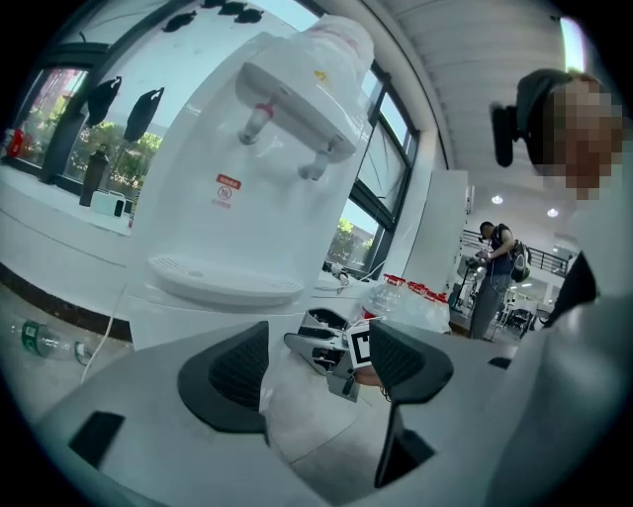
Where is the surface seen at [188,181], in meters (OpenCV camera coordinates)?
(-0.172, -0.092, 0.147)

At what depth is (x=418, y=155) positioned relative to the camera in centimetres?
154.1

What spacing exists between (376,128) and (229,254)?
1.594 metres

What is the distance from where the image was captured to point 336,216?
0.936 ft

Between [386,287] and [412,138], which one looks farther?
[412,138]

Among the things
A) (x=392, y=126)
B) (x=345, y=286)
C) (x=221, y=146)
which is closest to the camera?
(x=221, y=146)

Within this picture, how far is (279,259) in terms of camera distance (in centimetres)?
25.8

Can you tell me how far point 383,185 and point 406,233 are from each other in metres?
0.573

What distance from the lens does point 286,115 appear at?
18.1 cm

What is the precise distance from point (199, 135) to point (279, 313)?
302 mm

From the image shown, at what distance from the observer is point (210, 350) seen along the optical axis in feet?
0.157

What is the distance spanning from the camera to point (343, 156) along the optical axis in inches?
10.25

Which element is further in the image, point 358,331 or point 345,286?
point 345,286

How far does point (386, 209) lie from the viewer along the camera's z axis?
1.422m

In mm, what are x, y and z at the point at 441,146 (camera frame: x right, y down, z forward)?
(1882, -1640, 1625)

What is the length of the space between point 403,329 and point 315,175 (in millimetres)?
222

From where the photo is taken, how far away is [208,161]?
6.12 inches
